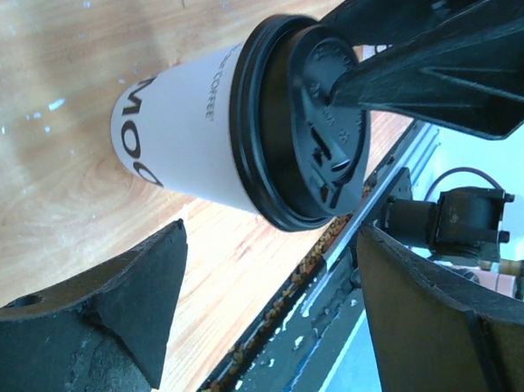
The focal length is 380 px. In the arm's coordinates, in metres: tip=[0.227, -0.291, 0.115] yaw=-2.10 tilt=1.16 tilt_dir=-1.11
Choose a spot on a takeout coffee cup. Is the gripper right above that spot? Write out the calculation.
Takeout coffee cup: pixel (231, 134)
Spot straight below the gripper: (271, 230)
Gap right in the image ≈ -0.024 m
Gap up in the image ≈ 0.036 m
Image right, in the arm's axes = (cos(yaw), sin(yaw)) = (cos(-2.10), sin(-2.10)) = (-0.505, -0.863)
Image up, in the arm's axes = (-sin(yaw), cos(yaw)) = (0.863, -0.505)
Move = gap right × image right + gap up × image up = -0.024 × (-0.505, -0.863) + 0.036 × (0.863, -0.505) = (0.043, 0.003) m
Target = tip + move = (0.227, -0.291) + (0.043, 0.003) = (0.270, -0.288) m
Distance to move = √(0.043² + 0.003²) = 0.043 m
Lined up (within 0.02 m)? 0.043 ≥ 0.02, so no
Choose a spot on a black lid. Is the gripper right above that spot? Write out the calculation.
Black lid: pixel (300, 138)
Spot straight below the gripper: (271, 230)
Gap right in the image ≈ -0.006 m, ignoring height (the point only appears right of the landing spot because of the viewpoint)
Gap up in the image ≈ 0.035 m
Image right, in the arm's axes = (cos(yaw), sin(yaw)) = (cos(-2.10), sin(-2.10)) = (-0.505, -0.863)
Image up, in the arm's axes = (-sin(yaw), cos(yaw)) = (0.863, -0.505)
Move = gap right × image right + gap up × image up = -0.006 × (-0.505, -0.863) + 0.035 × (0.863, -0.505) = (0.033, -0.012) m
Target = tip + move = (0.227, -0.291) + (0.033, -0.012) = (0.260, -0.303) m
Distance to move = √(0.033² + (-0.012)²) = 0.035 m
Lined up (within 0.02 m)? 0.035 ≥ 0.02, so no
